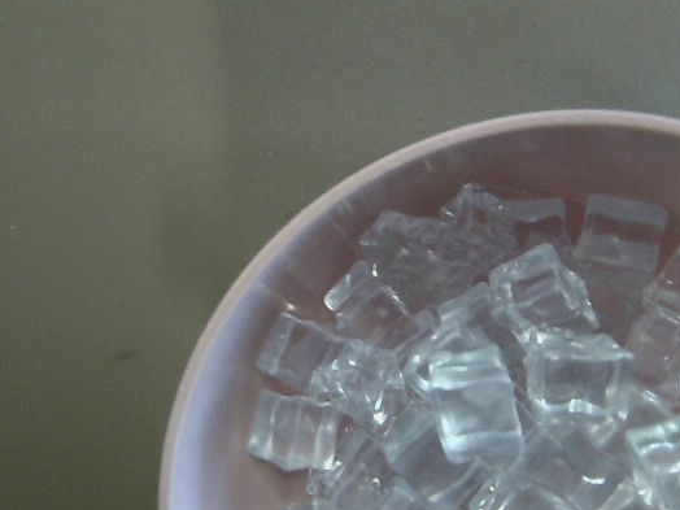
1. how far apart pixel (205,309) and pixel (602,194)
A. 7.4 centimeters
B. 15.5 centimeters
B. 15.5 centimeters
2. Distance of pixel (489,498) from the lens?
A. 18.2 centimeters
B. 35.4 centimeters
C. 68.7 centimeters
A. 18.2 centimeters
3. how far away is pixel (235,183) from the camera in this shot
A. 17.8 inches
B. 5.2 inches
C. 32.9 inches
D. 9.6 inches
D. 9.6 inches
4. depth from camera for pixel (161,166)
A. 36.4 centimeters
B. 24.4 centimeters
B. 24.4 centimeters
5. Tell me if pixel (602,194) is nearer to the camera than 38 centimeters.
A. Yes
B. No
A. Yes
